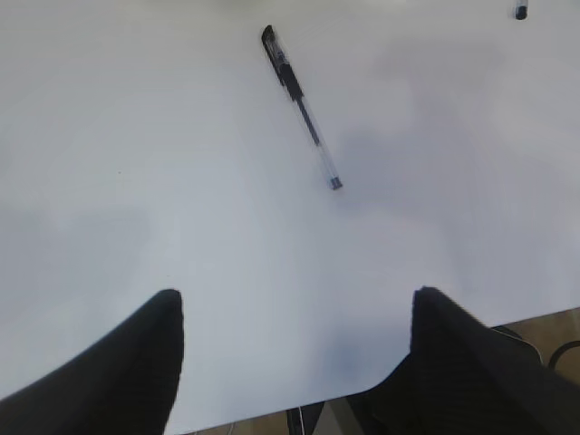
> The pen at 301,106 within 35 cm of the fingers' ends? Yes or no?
yes
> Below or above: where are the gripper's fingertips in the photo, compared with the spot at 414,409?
above
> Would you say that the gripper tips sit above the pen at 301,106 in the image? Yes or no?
no
